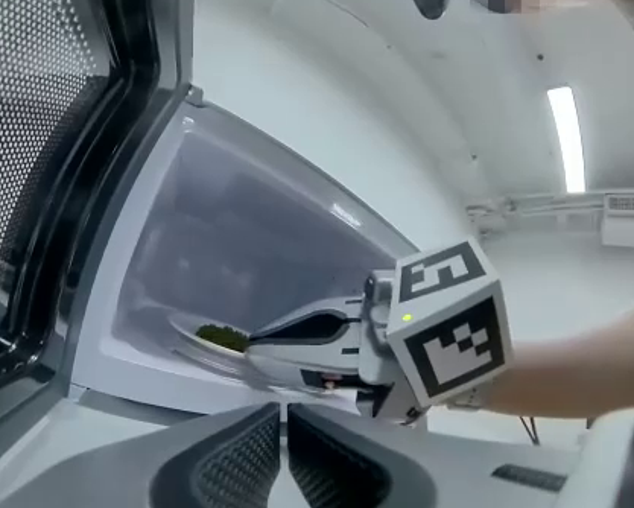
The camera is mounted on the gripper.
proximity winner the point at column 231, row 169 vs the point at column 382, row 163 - the point at column 231, row 169
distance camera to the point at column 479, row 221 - 3298mm
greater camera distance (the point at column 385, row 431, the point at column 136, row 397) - the point at column 136, row 397
